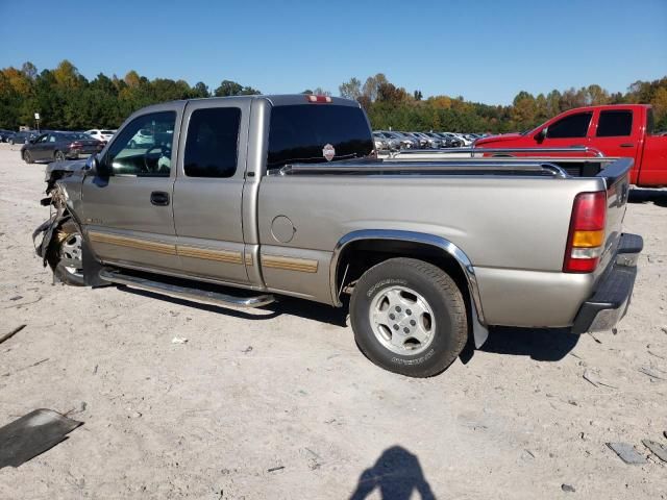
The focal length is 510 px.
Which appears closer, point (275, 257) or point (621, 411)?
point (621, 411)

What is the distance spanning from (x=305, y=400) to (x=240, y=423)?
46cm

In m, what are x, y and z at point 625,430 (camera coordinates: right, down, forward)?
(1.67, 1.03, 2.90)

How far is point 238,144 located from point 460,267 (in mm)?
1949

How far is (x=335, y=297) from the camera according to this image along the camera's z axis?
377 centimetres

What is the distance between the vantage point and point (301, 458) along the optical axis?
8.98 ft

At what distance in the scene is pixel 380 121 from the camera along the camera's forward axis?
71875 mm

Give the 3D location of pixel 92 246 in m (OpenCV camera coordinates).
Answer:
(-2.47, -0.04, 5.20)

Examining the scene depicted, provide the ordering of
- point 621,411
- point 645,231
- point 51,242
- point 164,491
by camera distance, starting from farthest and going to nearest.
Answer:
1. point 645,231
2. point 51,242
3. point 621,411
4. point 164,491

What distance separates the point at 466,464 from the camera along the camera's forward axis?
8.77 feet

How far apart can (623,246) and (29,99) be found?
72924mm

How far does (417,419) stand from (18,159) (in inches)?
1159

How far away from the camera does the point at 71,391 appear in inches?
136

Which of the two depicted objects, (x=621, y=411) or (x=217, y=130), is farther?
(x=217, y=130)

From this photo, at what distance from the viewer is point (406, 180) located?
3.26 metres

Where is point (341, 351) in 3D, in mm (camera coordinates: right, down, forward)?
(61, 799, 3984)

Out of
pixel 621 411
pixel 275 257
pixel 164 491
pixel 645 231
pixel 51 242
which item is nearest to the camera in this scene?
pixel 164 491

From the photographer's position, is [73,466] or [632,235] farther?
[632,235]

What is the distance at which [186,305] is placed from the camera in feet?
16.5

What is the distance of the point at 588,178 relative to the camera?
280cm

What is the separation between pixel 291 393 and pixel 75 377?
1.59 meters

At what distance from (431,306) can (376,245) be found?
1.87 ft

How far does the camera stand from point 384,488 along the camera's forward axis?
251cm
